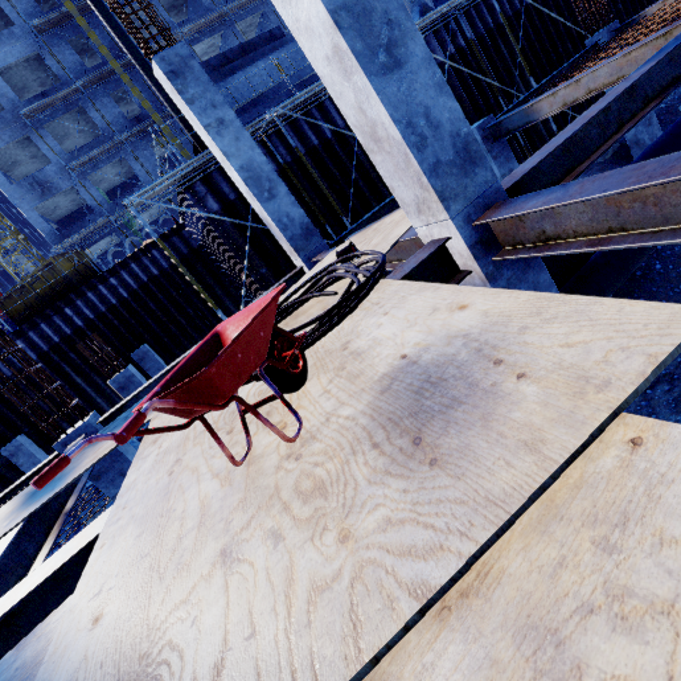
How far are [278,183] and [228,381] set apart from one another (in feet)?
22.0

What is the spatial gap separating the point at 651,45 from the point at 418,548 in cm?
798

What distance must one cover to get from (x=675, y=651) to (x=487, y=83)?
56.1 feet

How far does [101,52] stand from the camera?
28341 mm

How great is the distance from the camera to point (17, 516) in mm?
4725

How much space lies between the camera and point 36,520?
499 centimetres

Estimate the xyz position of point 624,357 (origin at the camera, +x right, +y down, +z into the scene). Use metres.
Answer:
(0.78, 0.04, 1.10)

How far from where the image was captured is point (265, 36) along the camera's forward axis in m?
15.4

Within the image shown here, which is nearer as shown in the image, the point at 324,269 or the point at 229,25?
the point at 324,269

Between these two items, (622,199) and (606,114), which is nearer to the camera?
(622,199)

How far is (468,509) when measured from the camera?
1050 millimetres

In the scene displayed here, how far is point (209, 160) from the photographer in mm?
10941

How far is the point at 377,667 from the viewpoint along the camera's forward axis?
3.17ft

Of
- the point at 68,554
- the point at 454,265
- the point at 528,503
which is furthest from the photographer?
the point at 454,265

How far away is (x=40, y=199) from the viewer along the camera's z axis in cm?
3025

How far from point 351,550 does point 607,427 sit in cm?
75

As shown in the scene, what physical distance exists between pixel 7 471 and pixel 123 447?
14089mm

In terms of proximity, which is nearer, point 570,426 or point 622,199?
point 570,426

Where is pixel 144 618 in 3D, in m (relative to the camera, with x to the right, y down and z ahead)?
(-0.67, 0.96, 1.59)

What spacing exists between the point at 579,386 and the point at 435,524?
54 cm

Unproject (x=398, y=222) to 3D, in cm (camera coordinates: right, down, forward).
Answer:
(78, -157, 546)

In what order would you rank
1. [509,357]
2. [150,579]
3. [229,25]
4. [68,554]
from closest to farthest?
[509,357] → [150,579] → [68,554] → [229,25]

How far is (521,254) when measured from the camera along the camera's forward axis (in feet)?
10.5
